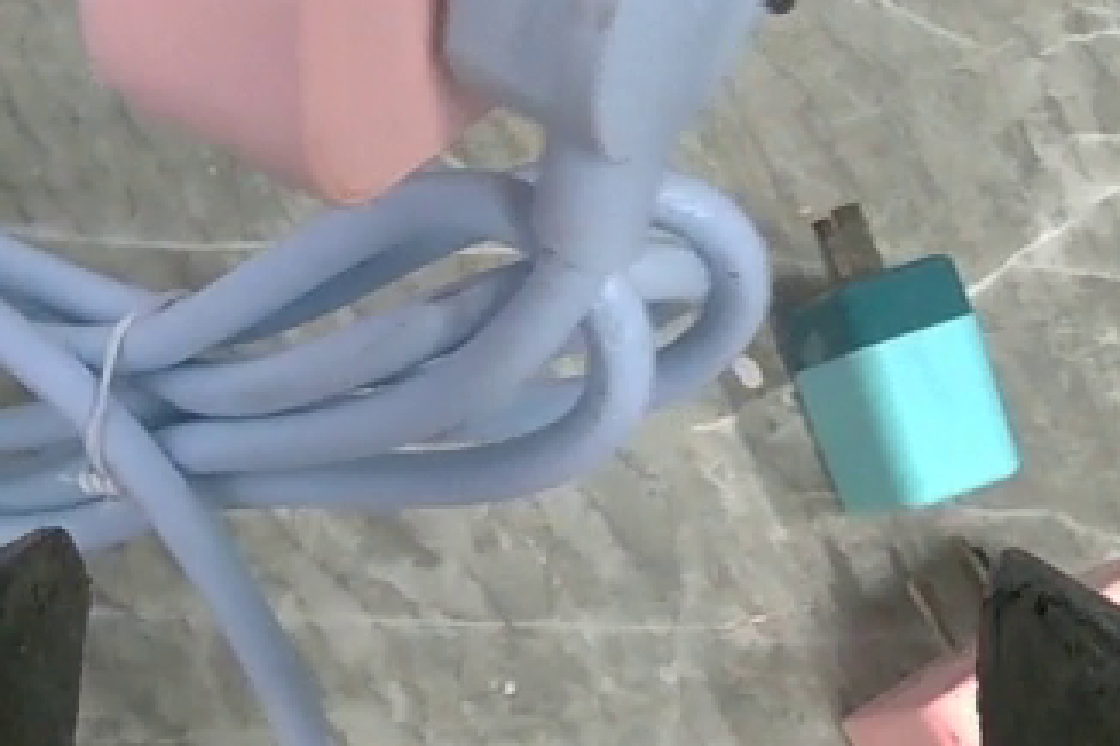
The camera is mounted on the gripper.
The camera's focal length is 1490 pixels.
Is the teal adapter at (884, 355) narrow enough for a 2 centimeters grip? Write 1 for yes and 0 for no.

0

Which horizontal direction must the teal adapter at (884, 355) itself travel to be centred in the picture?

left

